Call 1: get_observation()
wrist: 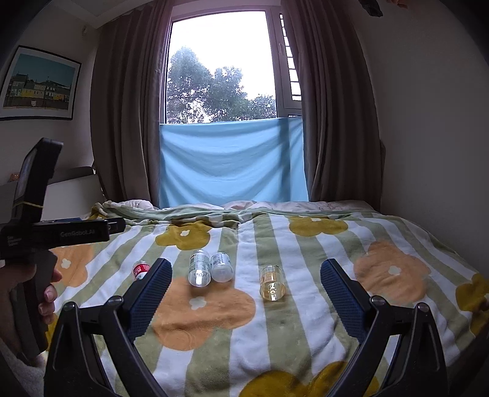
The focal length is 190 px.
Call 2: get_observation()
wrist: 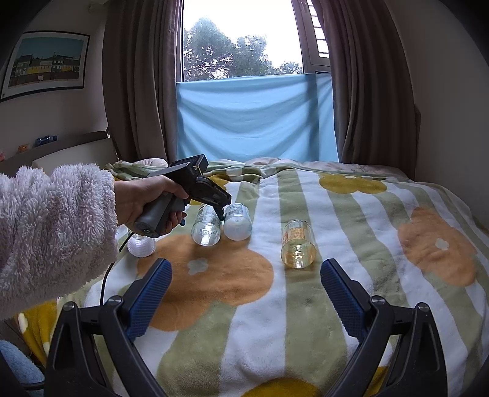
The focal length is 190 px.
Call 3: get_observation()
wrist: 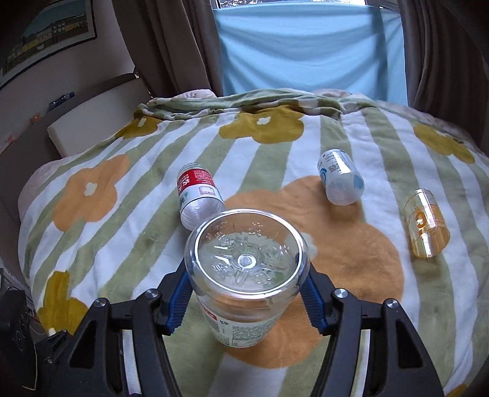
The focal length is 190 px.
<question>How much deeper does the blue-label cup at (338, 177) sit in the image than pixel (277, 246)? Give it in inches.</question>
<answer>about 5.3 inches</answer>
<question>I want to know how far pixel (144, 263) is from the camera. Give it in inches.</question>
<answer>about 9.6 inches</answer>
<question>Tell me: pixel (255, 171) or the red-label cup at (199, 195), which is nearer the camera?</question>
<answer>the red-label cup at (199, 195)</answer>
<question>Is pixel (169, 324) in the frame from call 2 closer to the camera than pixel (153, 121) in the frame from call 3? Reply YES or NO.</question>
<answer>YES</answer>
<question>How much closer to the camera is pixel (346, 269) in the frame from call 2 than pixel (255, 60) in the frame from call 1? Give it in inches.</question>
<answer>32.7 inches</answer>
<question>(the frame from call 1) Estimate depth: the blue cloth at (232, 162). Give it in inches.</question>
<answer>about 50.6 inches</answer>
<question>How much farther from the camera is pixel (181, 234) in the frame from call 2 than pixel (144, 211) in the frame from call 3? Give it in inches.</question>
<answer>4.2 inches</answer>
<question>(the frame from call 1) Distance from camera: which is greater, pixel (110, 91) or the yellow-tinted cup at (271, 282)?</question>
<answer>pixel (110, 91)</answer>
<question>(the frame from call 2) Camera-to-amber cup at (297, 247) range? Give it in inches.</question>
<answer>about 12.4 inches</answer>
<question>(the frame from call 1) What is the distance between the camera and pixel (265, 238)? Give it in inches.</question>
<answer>about 26.8 inches</answer>
